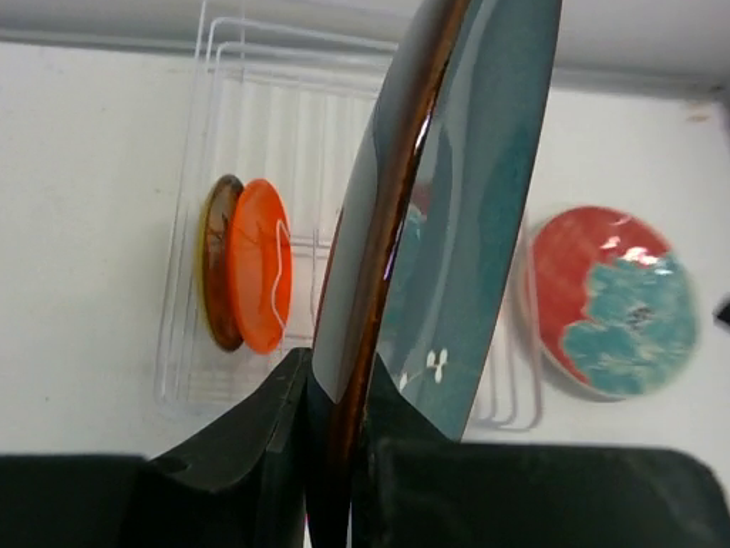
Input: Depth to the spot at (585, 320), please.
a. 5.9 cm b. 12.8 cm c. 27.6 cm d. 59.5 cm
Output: d
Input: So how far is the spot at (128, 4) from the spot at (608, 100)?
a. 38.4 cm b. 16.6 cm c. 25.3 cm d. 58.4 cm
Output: d
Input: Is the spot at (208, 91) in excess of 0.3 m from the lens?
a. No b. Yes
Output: b
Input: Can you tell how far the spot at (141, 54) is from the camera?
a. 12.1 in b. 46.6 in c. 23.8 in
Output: c
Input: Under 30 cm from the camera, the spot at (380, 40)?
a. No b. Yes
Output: a
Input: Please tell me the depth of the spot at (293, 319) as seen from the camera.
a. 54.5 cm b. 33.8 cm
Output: a
